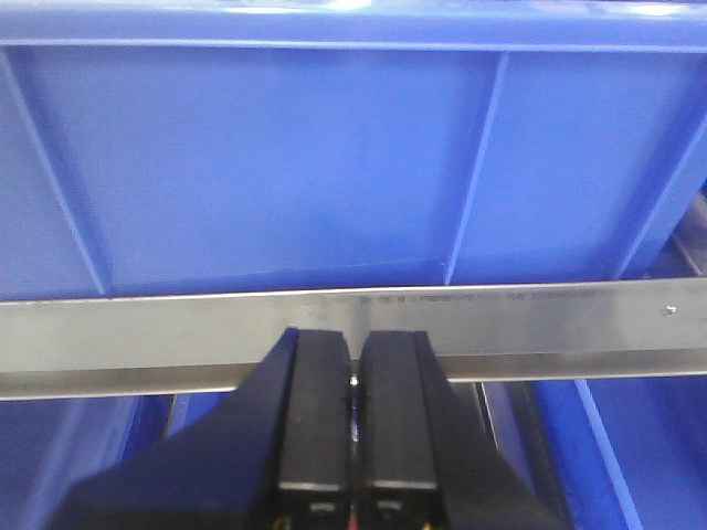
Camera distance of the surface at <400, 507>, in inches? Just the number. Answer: 2.8
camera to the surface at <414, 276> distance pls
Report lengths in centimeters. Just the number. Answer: 29.3
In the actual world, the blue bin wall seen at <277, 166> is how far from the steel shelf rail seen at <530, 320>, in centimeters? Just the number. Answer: 16.9
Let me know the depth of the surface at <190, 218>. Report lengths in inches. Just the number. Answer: 10.0
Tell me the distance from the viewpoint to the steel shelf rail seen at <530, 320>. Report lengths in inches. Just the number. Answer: 12.1
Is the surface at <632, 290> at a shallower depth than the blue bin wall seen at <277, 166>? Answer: nope
